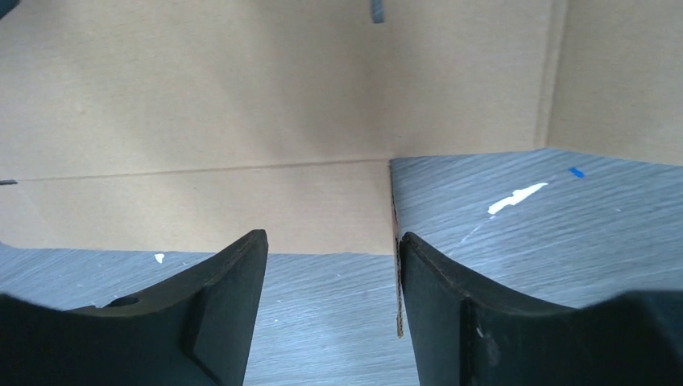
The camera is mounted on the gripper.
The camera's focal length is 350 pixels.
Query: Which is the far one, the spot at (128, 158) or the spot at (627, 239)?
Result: spot at (128, 158)
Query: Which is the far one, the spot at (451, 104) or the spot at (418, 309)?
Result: spot at (451, 104)
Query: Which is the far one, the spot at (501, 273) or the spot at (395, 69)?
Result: spot at (501, 273)
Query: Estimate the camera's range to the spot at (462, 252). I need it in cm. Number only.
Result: 19.2
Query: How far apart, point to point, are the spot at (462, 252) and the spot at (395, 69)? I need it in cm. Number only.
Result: 10.6
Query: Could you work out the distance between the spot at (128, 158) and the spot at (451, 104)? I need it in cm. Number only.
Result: 18.2
